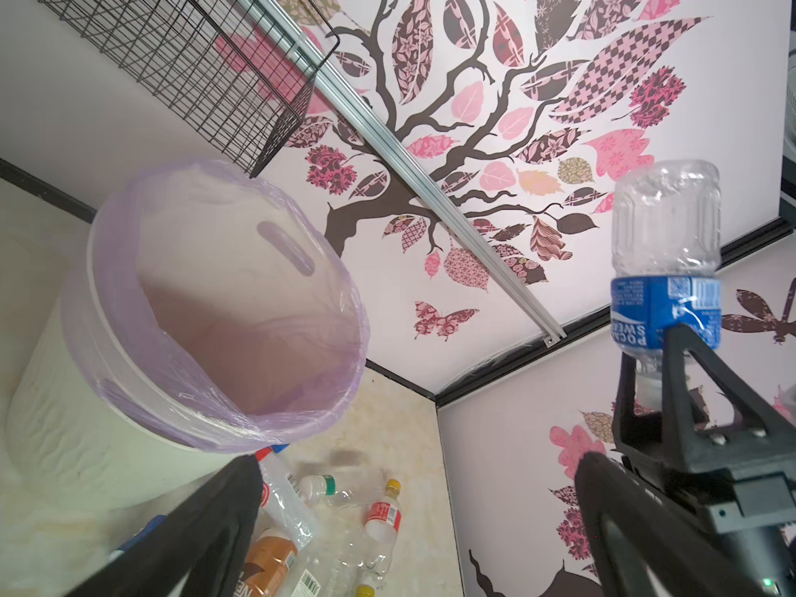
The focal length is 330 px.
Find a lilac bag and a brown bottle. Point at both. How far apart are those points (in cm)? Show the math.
Lilac bag: pixel (217, 322), depth ≈ 49.6 cm
Brown bottle: pixel (273, 552), depth ≈ 43.9 cm
Offset across the image ≈ 29.8 cm
Depth offset = 49.6 - 43.9 = 5.7 cm
Distance = √(offset across the image² + depth offset²) = √(29.8² + 5.7²) = 30.3 cm
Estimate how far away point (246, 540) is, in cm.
8.9
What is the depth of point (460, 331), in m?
0.913
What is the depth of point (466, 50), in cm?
45.6
